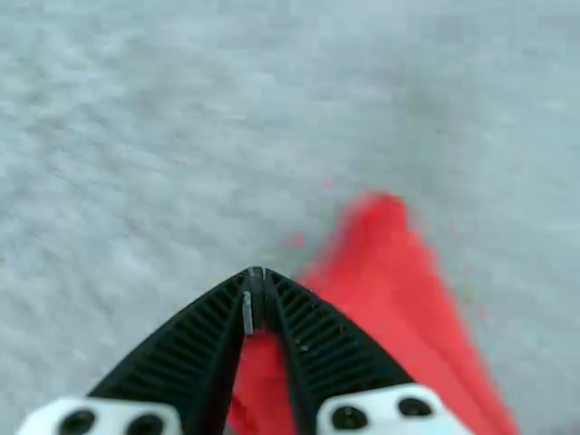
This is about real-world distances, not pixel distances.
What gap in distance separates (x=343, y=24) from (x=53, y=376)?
159mm

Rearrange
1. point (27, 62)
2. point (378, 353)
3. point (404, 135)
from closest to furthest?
point (378, 353) < point (27, 62) < point (404, 135)

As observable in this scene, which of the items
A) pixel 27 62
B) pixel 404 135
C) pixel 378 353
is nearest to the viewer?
pixel 378 353

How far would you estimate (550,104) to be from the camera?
7.04 inches

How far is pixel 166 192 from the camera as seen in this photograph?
5.56 inches

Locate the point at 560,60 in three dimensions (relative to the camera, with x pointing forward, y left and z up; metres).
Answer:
(0.177, -0.121, 0.065)

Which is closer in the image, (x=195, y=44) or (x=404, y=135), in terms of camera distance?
(x=195, y=44)

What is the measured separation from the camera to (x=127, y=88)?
0.133m

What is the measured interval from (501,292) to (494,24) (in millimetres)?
114

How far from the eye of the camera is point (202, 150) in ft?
0.467

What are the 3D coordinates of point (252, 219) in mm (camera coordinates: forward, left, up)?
(151, 10, -3)

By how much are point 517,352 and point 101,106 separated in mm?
207

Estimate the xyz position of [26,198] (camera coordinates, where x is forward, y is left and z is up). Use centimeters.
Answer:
(13.0, 7.9, 0.4)

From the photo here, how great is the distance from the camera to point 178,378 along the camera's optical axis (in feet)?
0.280

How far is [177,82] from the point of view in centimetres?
13.7

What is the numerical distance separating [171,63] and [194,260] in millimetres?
67

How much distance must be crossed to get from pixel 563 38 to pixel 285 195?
0.456 feet

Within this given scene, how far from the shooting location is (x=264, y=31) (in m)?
0.143

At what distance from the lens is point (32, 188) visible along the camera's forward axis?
130 mm

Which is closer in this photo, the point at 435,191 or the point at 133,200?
the point at 133,200

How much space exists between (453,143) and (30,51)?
0.505ft

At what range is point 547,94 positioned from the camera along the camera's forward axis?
17.7 centimetres

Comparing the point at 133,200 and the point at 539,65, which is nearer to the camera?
the point at 133,200
